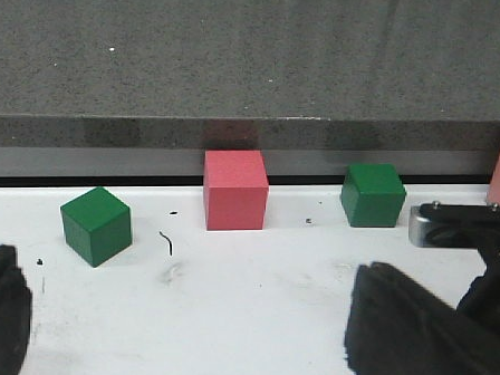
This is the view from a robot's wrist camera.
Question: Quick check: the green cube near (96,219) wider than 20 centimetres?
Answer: no

